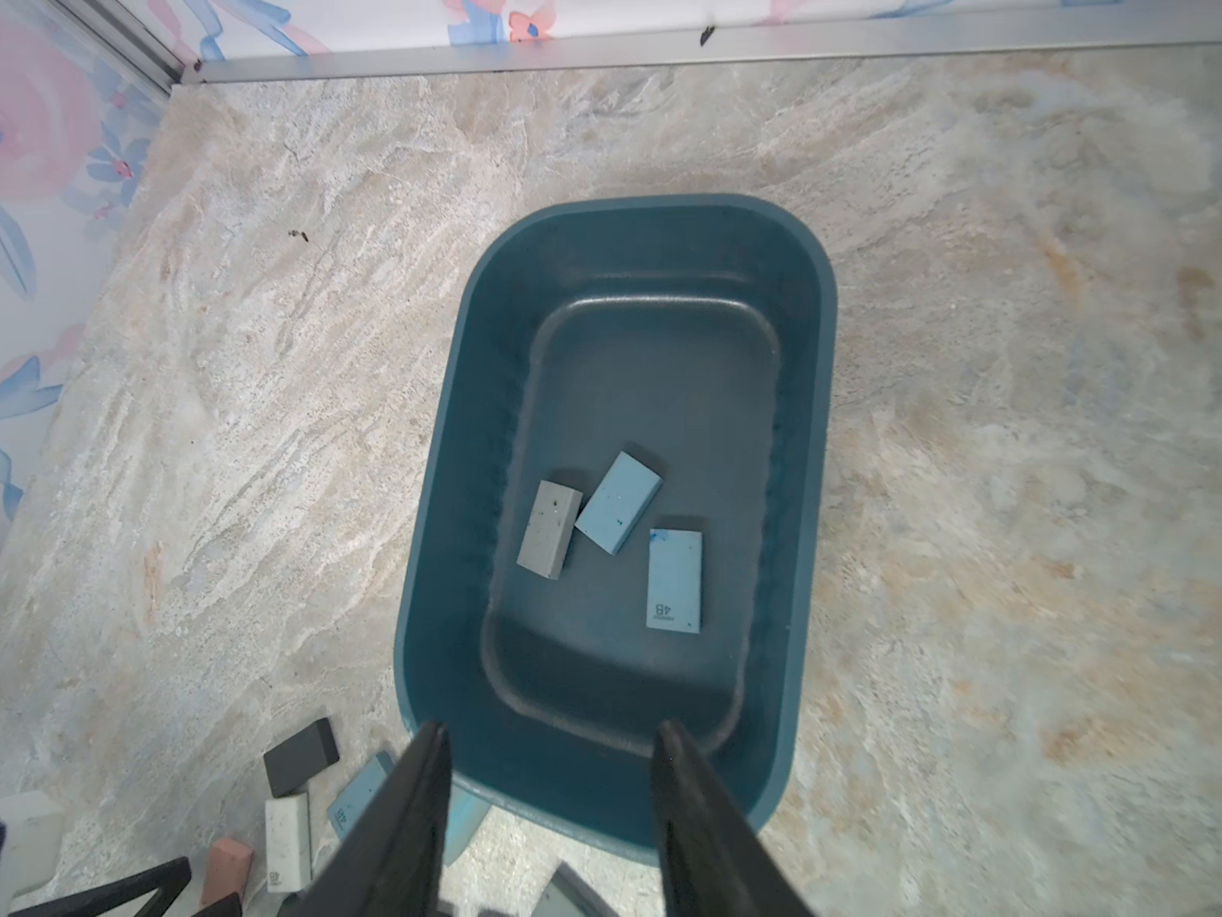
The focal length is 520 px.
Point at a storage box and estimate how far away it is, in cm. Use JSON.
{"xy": [804, 508], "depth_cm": 18.5}
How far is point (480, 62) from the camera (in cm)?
37.3
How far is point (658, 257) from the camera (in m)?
0.256
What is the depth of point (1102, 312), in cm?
22.0
